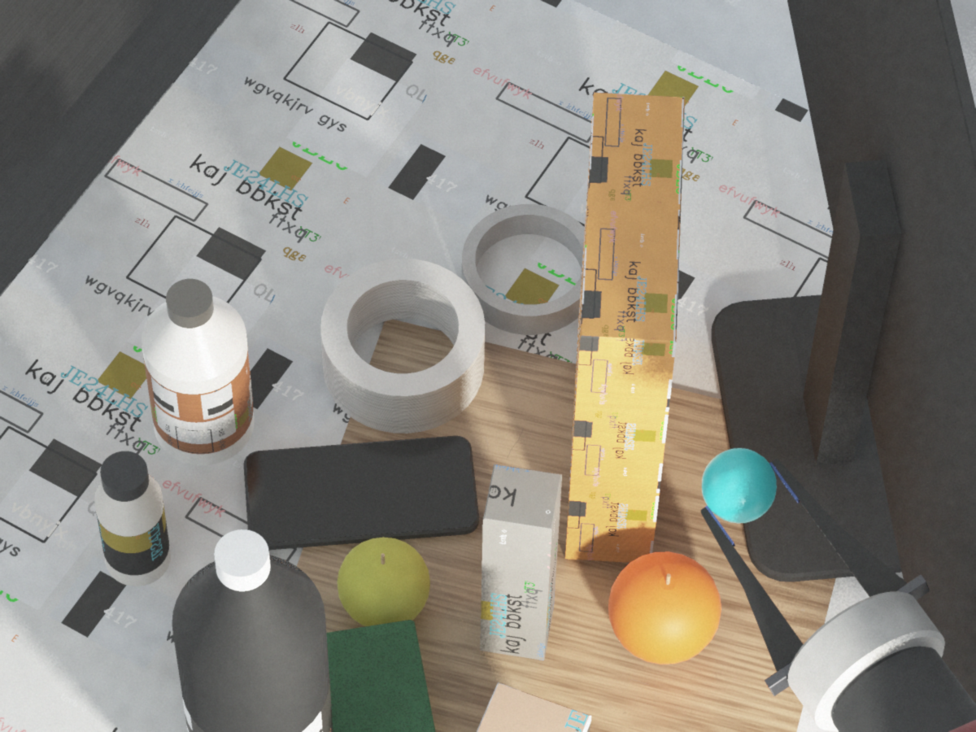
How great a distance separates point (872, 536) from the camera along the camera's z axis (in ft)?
6.992

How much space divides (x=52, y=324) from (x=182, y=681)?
0.439 metres

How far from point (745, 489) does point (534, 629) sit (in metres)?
0.289

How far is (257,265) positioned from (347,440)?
0.523 feet

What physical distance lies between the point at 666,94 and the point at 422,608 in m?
0.471

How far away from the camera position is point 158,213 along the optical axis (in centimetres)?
228.0

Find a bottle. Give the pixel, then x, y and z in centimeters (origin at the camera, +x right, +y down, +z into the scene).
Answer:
[198,375], at (-18.8, 0.6, 207.7)

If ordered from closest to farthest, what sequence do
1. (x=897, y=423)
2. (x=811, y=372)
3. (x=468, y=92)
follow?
(x=897, y=423) → (x=811, y=372) → (x=468, y=92)

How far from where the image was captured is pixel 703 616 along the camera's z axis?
2.047 m

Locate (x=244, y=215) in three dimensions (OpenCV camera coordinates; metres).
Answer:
(-0.173, -0.107, 2.280)

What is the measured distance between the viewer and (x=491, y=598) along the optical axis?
6.658 feet

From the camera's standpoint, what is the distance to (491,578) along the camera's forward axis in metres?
2.008

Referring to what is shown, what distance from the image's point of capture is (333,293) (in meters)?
2.184

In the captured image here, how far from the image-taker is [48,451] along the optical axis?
2.173 metres

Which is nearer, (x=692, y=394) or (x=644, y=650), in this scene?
(x=644, y=650)

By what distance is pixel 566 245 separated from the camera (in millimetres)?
2266

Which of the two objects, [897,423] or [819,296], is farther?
[819,296]

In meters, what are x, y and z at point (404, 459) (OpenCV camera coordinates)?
(-0.056, 0.063, 2.160)
